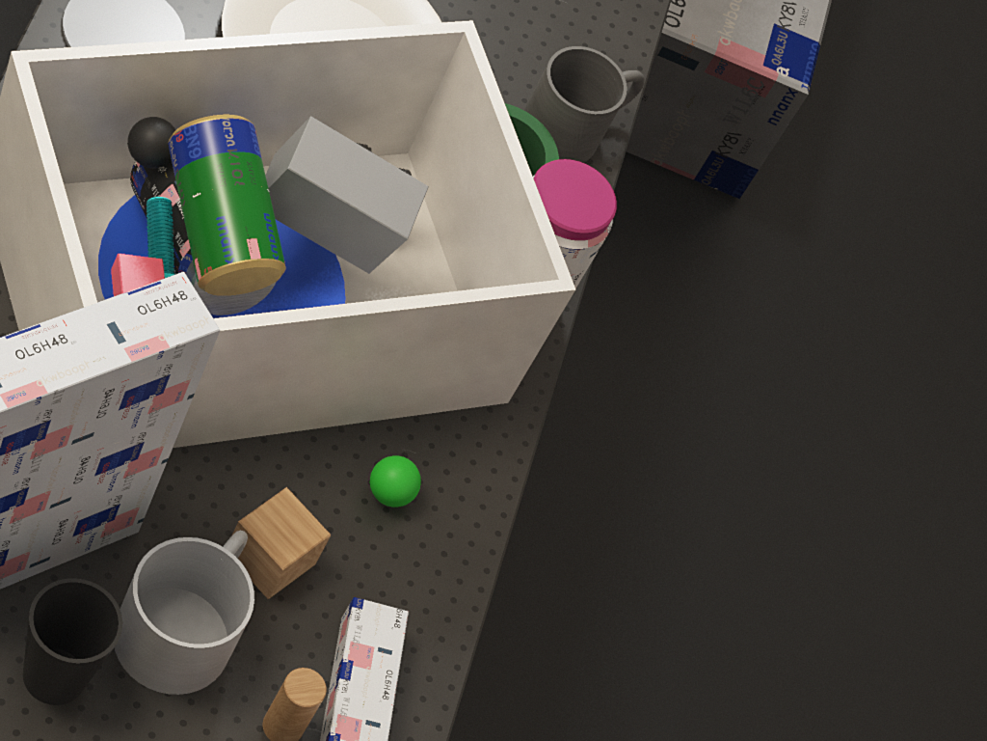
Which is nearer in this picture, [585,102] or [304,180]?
[304,180]

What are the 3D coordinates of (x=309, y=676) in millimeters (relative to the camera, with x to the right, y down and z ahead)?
(-131, 219, 1868)

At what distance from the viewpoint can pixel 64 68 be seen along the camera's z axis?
77.68 inches

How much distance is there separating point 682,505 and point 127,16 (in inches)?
38.33

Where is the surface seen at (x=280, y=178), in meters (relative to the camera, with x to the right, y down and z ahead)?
(-0.162, -0.145, 1.985)

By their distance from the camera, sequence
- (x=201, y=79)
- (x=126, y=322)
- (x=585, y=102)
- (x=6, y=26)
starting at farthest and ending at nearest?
(x=6, y=26) → (x=585, y=102) → (x=201, y=79) → (x=126, y=322)

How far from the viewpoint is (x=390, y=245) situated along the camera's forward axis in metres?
2.014

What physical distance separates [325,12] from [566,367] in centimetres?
77.3

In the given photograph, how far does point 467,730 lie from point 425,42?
0.858 meters

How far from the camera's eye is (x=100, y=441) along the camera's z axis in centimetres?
178.1

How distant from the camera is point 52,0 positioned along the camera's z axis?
2.208 meters

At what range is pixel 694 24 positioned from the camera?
2.995m

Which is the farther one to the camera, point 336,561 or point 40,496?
point 336,561

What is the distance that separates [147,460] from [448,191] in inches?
16.86

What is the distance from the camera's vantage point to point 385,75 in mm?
2119

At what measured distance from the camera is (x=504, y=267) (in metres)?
2.083

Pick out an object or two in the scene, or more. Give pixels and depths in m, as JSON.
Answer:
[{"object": "ball", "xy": [395, 480], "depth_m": 2.016}, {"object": "can", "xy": [226, 205], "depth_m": 1.915}]

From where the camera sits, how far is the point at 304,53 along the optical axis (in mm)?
2056
